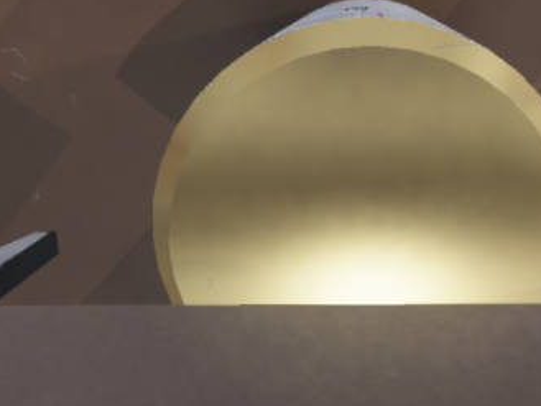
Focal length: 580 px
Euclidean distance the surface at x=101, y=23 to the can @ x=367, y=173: 142 mm
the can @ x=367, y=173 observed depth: 92 mm
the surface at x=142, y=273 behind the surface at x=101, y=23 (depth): 33 mm
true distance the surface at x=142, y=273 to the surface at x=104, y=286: 15 mm
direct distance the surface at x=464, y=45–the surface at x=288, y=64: 28 mm
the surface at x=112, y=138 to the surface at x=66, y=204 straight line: 31 mm
